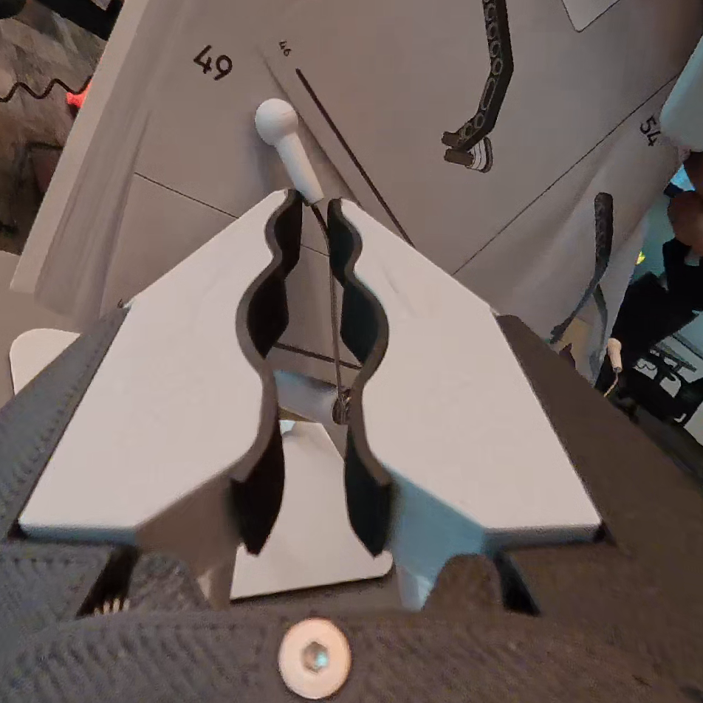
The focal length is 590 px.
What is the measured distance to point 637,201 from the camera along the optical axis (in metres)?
0.233

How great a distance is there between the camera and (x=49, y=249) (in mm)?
115

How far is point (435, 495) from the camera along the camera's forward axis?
72 millimetres

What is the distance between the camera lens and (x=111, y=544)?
0.217ft

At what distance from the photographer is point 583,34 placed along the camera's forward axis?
18.0 cm

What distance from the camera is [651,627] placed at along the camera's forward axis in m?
0.063

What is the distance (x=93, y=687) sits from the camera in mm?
53

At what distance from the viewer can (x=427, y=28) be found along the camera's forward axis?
0.507 feet

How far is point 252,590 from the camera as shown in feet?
1.001
